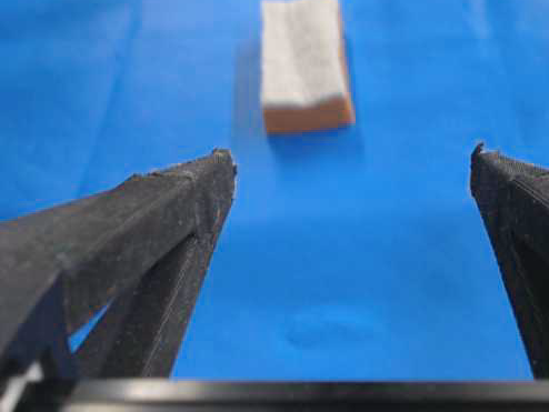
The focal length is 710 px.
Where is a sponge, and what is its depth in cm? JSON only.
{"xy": [305, 70], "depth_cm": 45.8}
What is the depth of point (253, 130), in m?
0.463
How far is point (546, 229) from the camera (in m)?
0.119
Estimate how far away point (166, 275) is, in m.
0.137
